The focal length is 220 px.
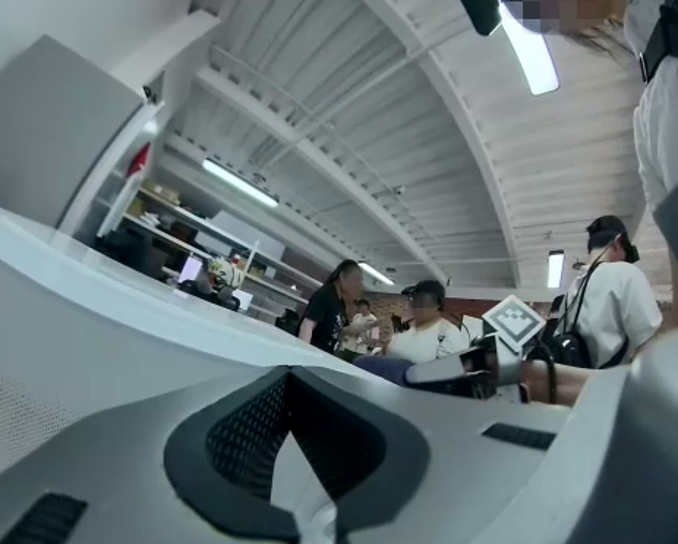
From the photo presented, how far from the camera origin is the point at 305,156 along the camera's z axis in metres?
2.25

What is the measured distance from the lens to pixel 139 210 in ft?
6.97

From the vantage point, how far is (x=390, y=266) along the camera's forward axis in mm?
4618

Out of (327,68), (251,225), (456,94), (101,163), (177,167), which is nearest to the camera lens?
(101,163)

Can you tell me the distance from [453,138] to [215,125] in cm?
275.7

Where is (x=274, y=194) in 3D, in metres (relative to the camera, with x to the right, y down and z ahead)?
(-1.093, -1.358, 3.568)

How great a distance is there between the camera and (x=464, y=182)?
2.31 metres

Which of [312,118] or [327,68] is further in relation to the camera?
[312,118]

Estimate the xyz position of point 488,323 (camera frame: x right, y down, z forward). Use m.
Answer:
(0.190, 0.066, 0.263)

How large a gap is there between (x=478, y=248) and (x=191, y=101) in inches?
184.11

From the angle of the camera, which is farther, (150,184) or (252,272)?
(252,272)

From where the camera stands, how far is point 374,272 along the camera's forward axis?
4433 millimetres

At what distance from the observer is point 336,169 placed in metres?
2.52

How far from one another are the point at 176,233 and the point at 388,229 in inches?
152.03

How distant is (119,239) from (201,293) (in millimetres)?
1133

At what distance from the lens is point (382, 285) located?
4.90 meters

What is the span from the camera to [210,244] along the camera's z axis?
3.55m

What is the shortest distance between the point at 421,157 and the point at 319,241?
259.6 cm

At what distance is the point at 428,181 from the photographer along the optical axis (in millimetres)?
2462

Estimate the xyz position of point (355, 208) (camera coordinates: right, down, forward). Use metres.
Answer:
(0.269, -0.984, 3.414)

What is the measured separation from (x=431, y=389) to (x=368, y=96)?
2151 millimetres

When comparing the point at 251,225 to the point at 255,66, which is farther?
the point at 251,225

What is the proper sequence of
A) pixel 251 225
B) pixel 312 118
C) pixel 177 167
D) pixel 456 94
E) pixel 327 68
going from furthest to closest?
pixel 251 225, pixel 177 167, pixel 312 118, pixel 327 68, pixel 456 94
